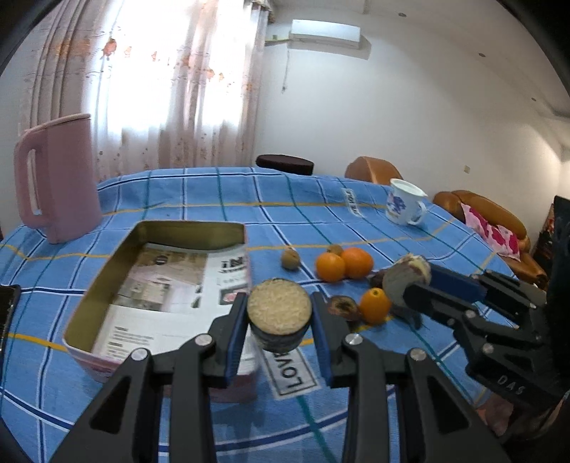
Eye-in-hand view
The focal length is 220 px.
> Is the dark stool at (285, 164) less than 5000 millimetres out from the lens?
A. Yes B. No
A
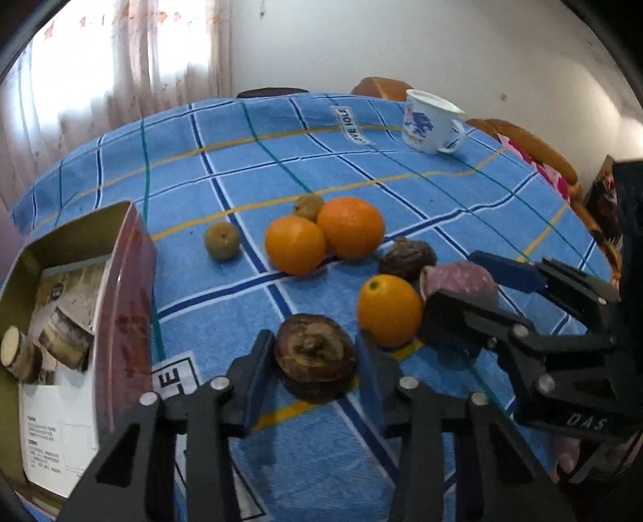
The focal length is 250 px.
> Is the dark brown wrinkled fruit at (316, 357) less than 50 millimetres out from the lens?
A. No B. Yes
A
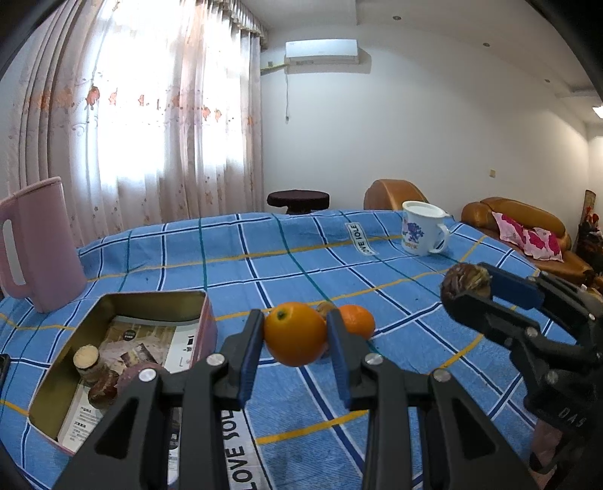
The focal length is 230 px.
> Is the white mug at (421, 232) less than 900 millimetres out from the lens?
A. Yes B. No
A
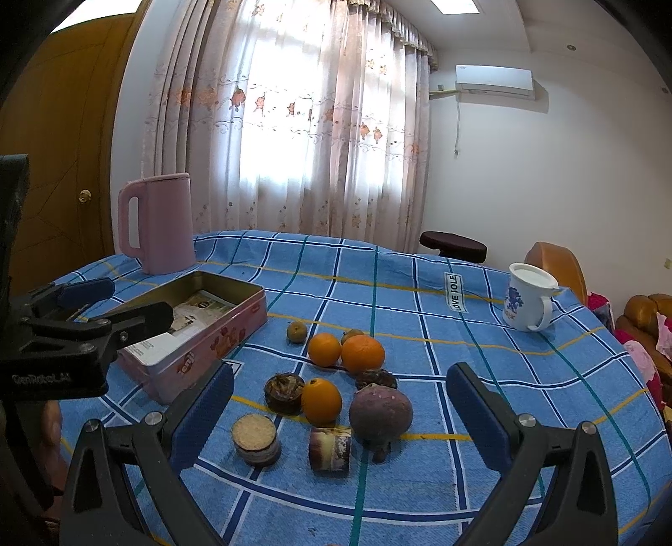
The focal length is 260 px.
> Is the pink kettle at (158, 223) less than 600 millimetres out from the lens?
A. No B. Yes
B
